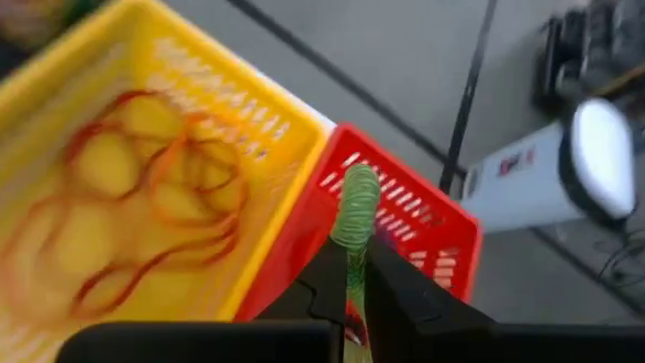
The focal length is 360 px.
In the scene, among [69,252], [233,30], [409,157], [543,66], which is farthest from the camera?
[543,66]

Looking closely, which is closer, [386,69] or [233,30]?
[233,30]

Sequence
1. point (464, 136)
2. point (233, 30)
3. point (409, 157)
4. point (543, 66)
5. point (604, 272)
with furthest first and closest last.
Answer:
point (543, 66) → point (604, 272) → point (464, 136) → point (409, 157) → point (233, 30)

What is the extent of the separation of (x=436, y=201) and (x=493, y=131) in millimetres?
2062

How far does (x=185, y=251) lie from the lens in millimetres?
185

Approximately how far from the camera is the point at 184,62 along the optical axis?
6.97 inches

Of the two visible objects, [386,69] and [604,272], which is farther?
[604,272]

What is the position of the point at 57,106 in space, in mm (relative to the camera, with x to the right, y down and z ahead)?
(-113, -32, 152)

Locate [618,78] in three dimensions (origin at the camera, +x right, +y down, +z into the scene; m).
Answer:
(1.686, -0.586, 2.007)

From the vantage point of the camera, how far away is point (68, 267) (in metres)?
0.161

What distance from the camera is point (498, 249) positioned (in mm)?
1726

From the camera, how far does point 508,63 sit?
235.4cm

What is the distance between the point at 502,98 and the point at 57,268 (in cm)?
243.7

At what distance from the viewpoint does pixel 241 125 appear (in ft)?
0.649

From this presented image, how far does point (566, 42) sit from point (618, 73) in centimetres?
50.9

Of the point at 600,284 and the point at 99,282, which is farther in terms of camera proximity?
the point at 600,284

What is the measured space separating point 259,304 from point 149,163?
97 millimetres

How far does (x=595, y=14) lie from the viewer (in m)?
2.294

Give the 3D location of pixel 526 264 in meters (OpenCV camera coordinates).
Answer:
(1.042, 0.423, 1.785)

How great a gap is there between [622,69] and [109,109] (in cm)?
260.1

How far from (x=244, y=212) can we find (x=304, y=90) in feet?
4.435

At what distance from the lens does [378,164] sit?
0.205 meters

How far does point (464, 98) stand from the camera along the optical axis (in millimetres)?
2005
